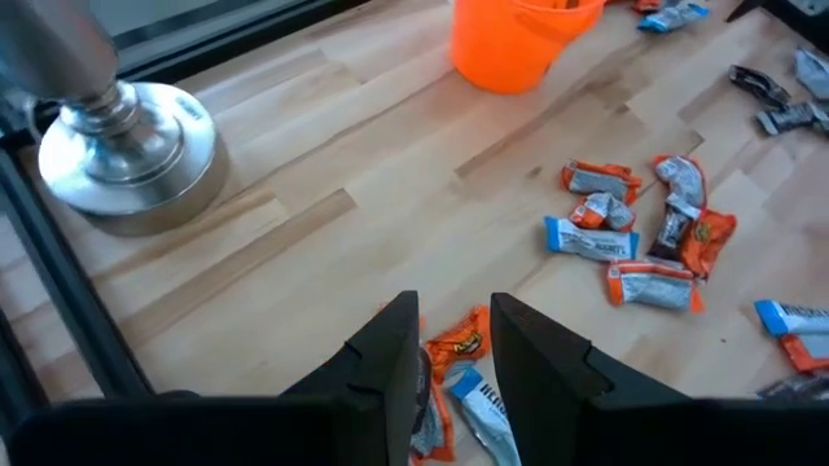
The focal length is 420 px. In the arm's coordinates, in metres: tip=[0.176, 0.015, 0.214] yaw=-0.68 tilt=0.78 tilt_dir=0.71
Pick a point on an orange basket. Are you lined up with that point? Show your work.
Orange basket: pixel (513, 34)
Where the gripper would land if it went straight down: (379, 381)
Gap right in the image ≈ 0.100 m
Gap up in the image ≈ 0.282 m
Image right, in the arm's axes = (cos(yaw), sin(yaw)) = (cos(-0.68), sin(-0.68)) = (0.778, -0.629)
Image up, in the arm's axes = (-sin(yaw), cos(yaw)) = (0.629, 0.778)
Move = gap right × image right + gap up × image up = 0.100 × (0.778, -0.629) + 0.282 × (0.629, 0.778) = (0.255, 0.156) m
Target = tip + move = (0.176, 0.015) + (0.255, 0.156) = (0.431, 0.171) m
Length of the move = √(0.255² + 0.156²) = 0.299 m
Lined up (within 0.02 m)? 0.299 ≥ 0.02, so no
